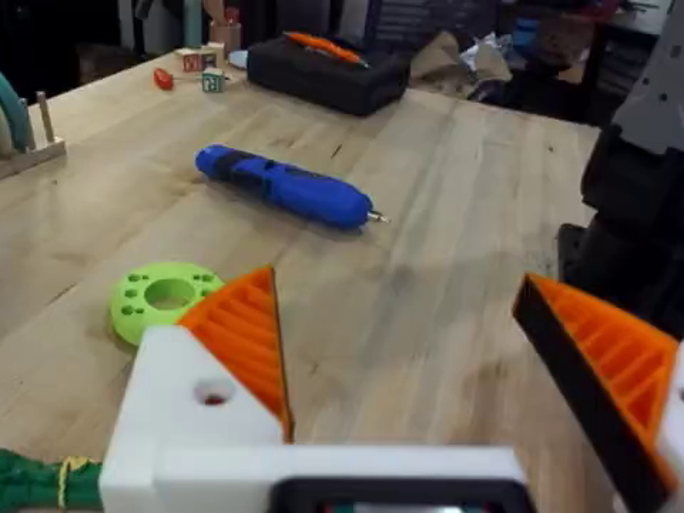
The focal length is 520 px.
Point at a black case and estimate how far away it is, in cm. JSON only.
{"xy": [292, 70], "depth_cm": 82.3}
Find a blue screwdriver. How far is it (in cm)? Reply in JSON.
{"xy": [318, 197], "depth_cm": 51.5}
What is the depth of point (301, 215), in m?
0.549
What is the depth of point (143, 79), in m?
0.866
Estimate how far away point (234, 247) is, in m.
0.492
